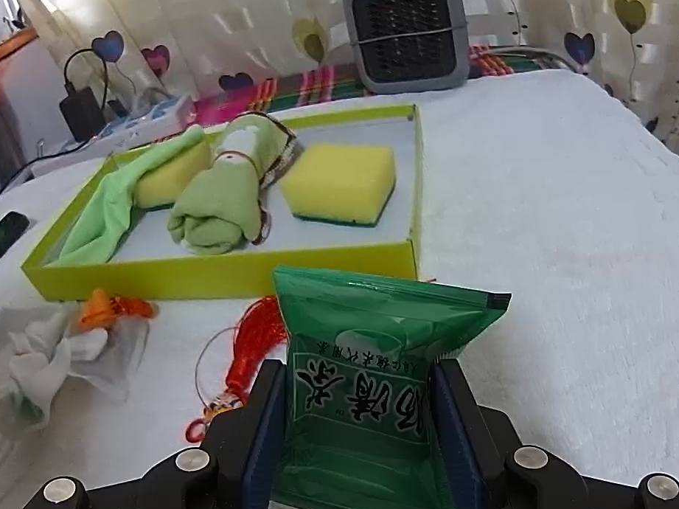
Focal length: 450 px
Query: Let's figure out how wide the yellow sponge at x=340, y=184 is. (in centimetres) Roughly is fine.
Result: Roughly 7 centimetres.
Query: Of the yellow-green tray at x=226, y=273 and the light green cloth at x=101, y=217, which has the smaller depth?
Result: It looks like the yellow-green tray is nearer.
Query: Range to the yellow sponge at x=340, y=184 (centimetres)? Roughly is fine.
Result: The depth is 25 centimetres.
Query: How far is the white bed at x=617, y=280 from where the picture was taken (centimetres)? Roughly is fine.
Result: Roughly 20 centimetres.
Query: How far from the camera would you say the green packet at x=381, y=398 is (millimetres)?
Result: That's 112 millimetres.
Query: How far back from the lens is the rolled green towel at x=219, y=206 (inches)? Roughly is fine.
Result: Depth: 10 inches.
